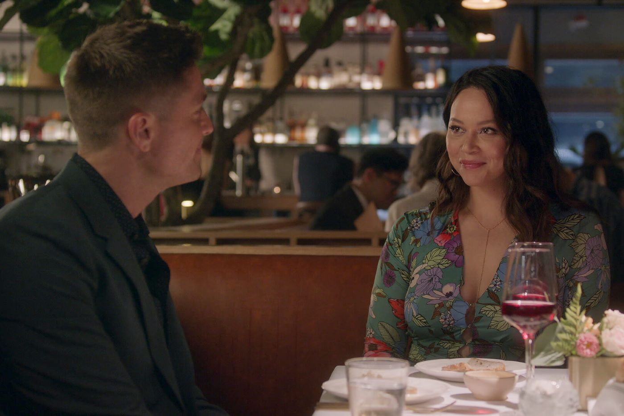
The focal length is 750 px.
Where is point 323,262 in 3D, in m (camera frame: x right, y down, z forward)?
(0.04, 0.18, 2.41)

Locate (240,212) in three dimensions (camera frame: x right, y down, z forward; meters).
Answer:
(-0.58, 0.03, 6.12)

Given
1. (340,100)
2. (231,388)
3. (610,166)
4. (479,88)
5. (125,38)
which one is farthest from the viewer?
(340,100)

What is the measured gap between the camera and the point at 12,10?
8.61 ft

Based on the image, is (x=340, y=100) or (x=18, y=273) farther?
(x=340, y=100)

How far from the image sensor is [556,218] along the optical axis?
80.0 inches

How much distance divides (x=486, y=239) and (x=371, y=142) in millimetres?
5083

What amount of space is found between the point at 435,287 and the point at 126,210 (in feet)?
2.86

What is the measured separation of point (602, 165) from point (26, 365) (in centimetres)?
495

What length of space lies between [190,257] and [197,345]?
286 millimetres

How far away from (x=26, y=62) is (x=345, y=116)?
3.25 meters

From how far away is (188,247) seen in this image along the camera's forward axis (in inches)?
98.7

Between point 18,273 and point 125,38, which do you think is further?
point 125,38

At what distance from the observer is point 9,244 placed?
45.6 inches

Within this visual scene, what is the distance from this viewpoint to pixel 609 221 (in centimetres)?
423

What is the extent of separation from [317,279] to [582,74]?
265 inches

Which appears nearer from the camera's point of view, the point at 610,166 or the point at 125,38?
the point at 125,38

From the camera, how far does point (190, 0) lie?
8.75 ft

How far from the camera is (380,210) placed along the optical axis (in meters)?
4.81

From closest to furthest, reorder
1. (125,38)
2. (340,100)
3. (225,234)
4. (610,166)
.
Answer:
(125,38) → (225,234) → (610,166) → (340,100)

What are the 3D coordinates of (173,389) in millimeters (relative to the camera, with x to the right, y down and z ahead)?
(-255, 335, 1382)

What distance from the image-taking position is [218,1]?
3.27 m

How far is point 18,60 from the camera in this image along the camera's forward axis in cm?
759
